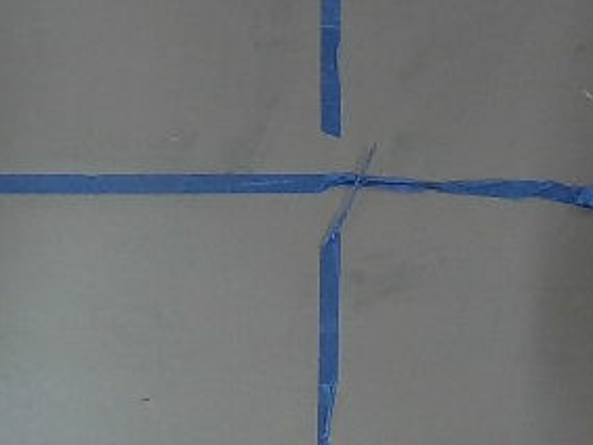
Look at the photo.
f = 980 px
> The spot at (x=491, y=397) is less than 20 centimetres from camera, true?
No
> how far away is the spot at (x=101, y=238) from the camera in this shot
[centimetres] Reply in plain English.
48.2 centimetres, roughly.
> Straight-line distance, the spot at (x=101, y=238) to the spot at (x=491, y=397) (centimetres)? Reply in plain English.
It's about 21.2 centimetres.
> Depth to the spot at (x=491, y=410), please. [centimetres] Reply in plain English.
I'd say 49.7 centimetres.
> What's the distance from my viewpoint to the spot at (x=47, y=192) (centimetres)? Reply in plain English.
Depth: 48.0 centimetres.
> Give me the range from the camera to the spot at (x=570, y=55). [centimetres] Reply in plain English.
I'd estimate 49.7 centimetres.
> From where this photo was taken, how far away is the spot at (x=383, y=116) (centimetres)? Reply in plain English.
Estimated at 49.0 centimetres.
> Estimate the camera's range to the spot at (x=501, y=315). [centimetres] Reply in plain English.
Approximately 49.6 centimetres.
